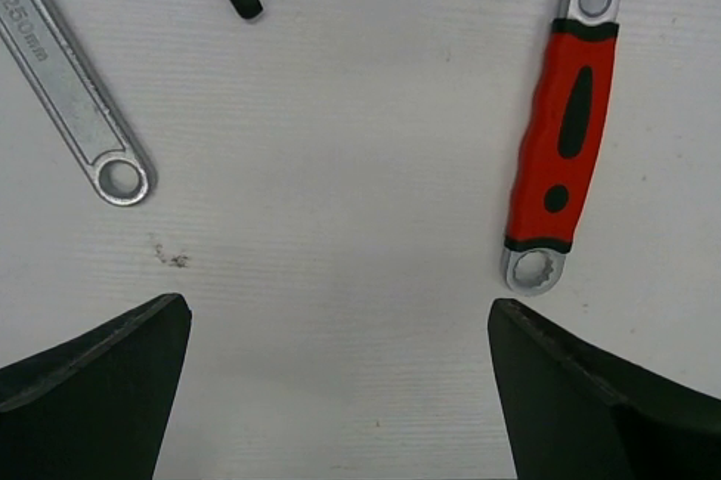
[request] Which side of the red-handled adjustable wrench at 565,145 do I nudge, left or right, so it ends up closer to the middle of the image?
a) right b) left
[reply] a
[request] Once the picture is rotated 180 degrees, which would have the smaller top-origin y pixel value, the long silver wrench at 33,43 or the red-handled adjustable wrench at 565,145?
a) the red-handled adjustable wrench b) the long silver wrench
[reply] a
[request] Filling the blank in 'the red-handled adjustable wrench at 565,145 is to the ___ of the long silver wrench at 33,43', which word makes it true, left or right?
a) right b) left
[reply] a
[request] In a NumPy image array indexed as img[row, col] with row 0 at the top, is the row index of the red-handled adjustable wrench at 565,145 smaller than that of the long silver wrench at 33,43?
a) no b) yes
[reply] a
